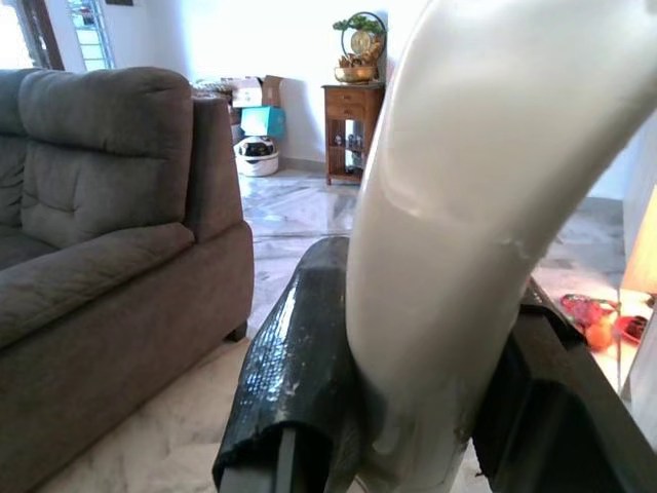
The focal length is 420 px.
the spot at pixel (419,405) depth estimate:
6.3 centimetres
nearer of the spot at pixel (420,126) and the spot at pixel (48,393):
the spot at pixel (420,126)
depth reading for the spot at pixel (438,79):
6.9 centimetres
